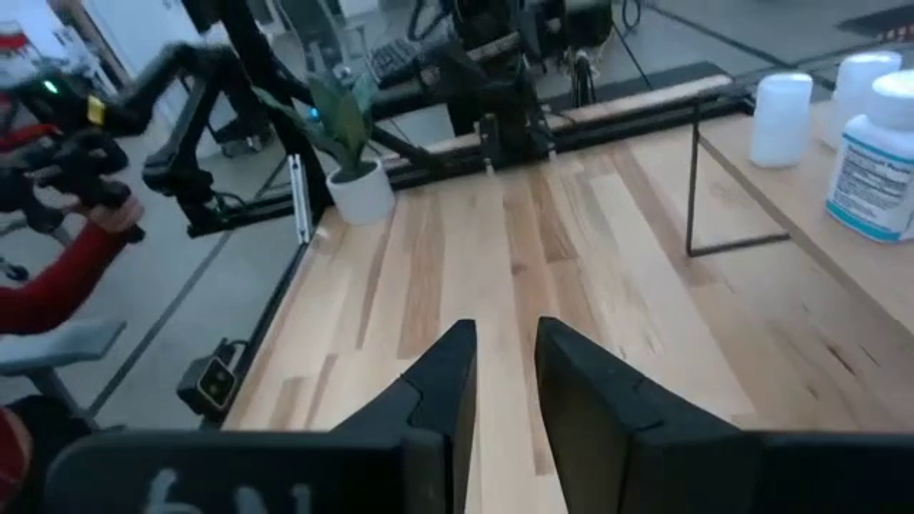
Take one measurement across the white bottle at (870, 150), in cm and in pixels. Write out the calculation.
True size ~ 8.1 cm
Edges: (870, 94), (870, 237)
Size in pixels = 237 - 94 = 143 px
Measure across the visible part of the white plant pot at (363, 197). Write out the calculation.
True size ~ 9.8 cm
Edges: (335, 202), (388, 182)
Size in pixels = sqrt((388 - 335)**2 + (202 - 182)**2) = 57 px
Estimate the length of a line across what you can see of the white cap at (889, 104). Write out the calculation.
True size ~ 3.0 cm
Edges: (889, 74), (889, 127)
Size in pixels = 127 - 74 = 53 px
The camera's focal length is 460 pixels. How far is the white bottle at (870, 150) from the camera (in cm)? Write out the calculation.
Distance from the camera = focal length * true size / size in pixels = 460 * 8.1 / 143 = 26.1 cm
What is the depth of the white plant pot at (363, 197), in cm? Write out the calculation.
Distance from the camera = focal length * true size / size in pixels = 460 * 9.8 / 57 = 79.1 cm
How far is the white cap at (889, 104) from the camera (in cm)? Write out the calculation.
Distance from the camera = focal length * true size / size in pixels = 460 * 3.0 / 53 = 26.0 cm
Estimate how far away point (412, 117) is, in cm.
143.1
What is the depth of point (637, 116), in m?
0.830
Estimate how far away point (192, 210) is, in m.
0.986
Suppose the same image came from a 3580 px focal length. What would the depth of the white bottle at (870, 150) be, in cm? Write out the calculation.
Distance from the camera = focal length * true size / size in pixels = 3580 * 8.1 / 143 = 202.8 cm
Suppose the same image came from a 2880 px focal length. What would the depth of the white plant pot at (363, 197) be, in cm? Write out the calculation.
Distance from the camera = focal length * true size / size in pixels = 2880 * 9.8 / 57 = 495.2 cm
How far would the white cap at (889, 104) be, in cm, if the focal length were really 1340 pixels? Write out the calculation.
Distance from the camera = focal length * true size / size in pixels = 1340 * 3.0 / 53 = 75.8 cm
